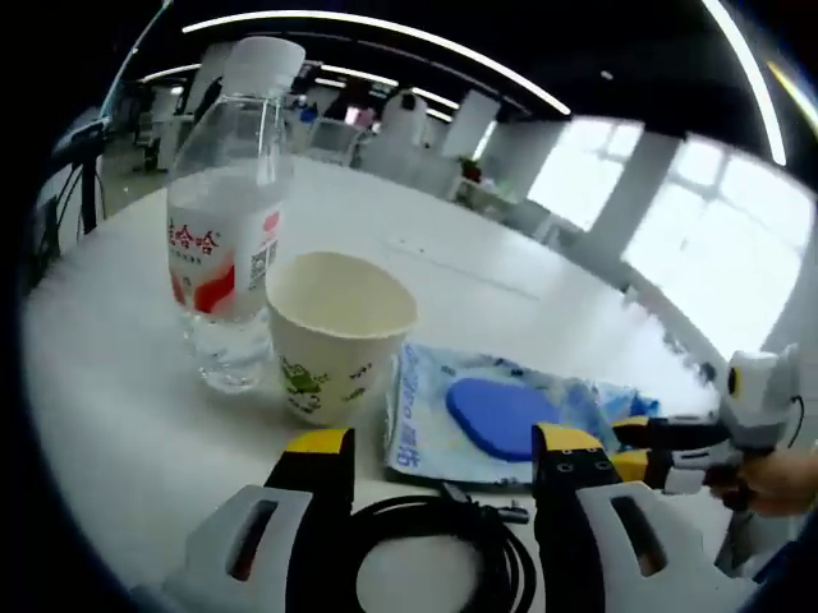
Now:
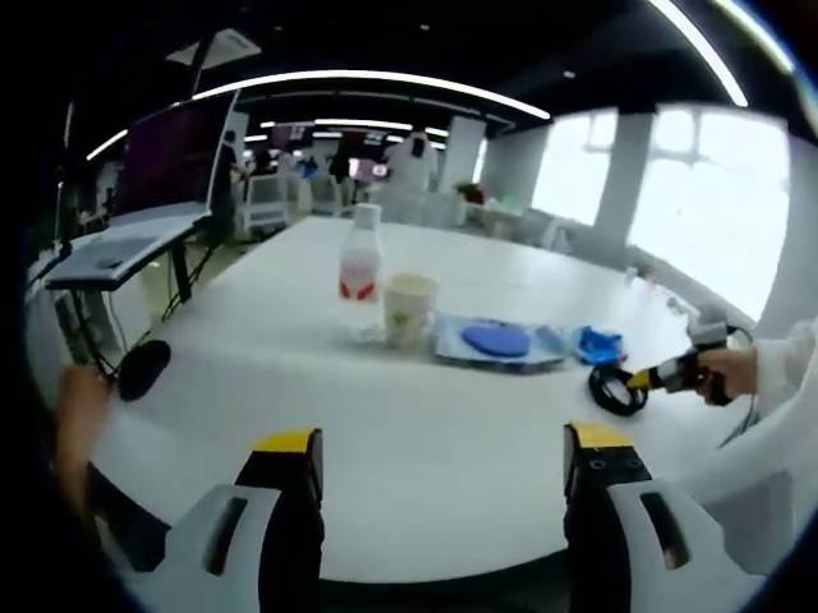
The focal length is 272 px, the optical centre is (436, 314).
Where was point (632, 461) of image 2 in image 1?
on the gripper
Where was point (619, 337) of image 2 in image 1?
[656, 403]
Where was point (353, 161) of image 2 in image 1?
[352, 109]
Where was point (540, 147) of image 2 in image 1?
[551, 141]
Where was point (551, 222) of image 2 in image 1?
[546, 218]
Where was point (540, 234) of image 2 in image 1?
[532, 227]
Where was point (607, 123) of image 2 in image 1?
[629, 135]
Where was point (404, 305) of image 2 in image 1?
[314, 355]
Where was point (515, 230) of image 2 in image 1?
[507, 217]
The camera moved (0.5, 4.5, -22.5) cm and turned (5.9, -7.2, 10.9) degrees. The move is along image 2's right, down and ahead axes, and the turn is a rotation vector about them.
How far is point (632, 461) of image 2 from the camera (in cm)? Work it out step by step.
Match in image 1: it moves with the camera, so can't triangulate
Depth by eye ≈ 6.6 cm
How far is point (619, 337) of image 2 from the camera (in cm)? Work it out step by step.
Match in image 1: (656, 403)
Lens distortion: too large to triangulate
Depth by eye ≈ 45.1 cm
